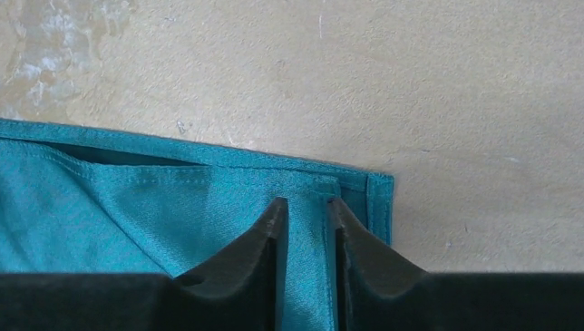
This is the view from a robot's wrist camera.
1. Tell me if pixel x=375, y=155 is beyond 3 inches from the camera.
yes
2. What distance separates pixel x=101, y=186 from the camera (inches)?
7.1
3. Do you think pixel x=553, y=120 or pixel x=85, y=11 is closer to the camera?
pixel x=553, y=120
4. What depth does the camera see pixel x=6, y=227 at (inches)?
8.1
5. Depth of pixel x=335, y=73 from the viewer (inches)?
6.0
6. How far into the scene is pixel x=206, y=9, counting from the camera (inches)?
6.4
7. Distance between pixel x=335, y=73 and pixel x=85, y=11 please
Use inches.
4.5
